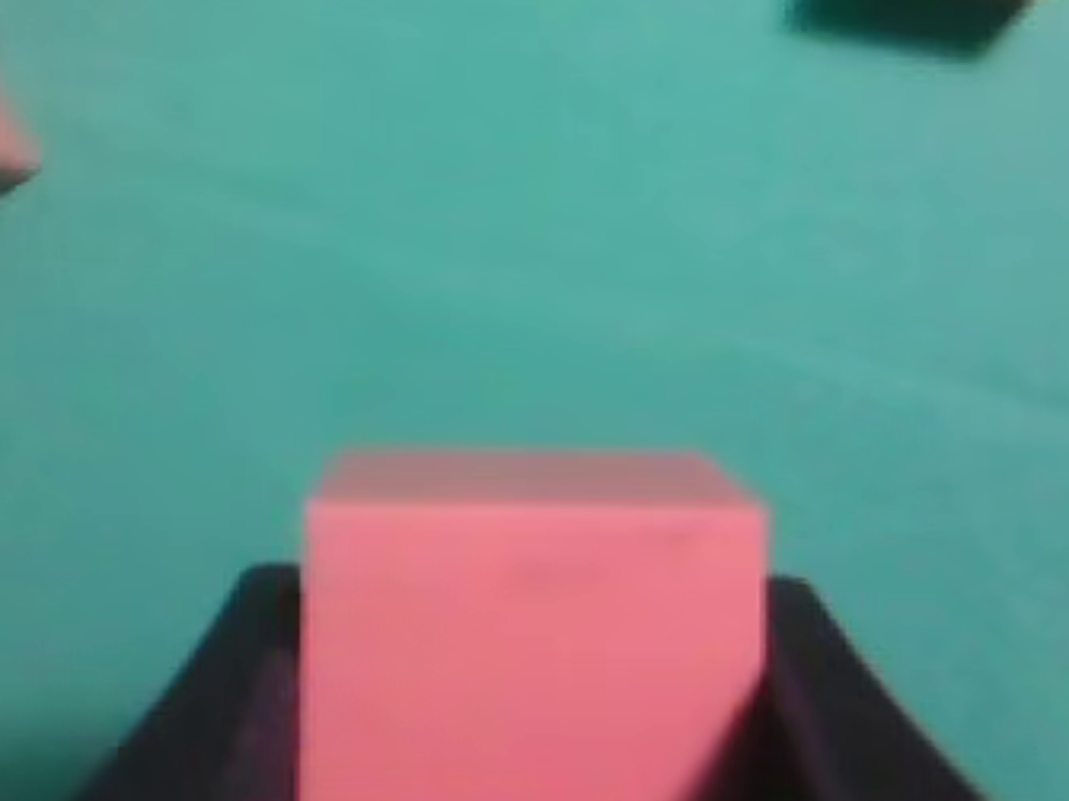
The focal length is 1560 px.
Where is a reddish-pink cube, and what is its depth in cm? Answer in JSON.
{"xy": [531, 700], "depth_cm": 10.0}
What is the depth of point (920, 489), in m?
0.242
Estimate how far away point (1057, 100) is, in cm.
24.4
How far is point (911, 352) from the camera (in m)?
0.242
